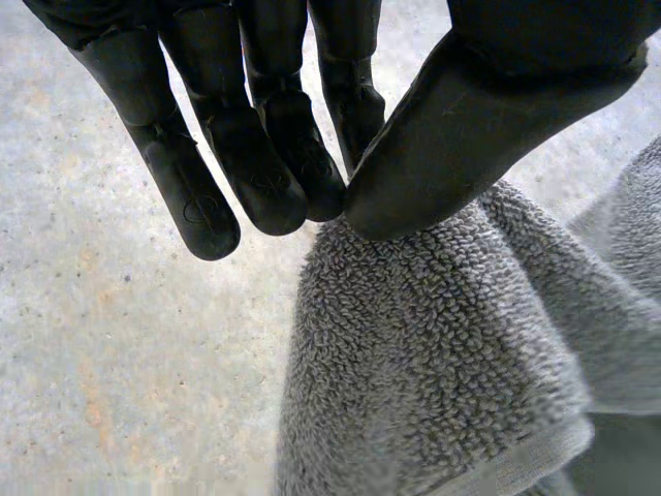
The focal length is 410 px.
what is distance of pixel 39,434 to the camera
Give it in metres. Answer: 0.446 m
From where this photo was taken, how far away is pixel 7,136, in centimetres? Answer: 57.6 cm
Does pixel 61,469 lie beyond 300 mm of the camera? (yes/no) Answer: yes
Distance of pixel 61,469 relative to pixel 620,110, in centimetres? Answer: 106.5 cm
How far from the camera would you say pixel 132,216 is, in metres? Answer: 0.568 m
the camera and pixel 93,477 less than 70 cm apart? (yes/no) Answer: yes
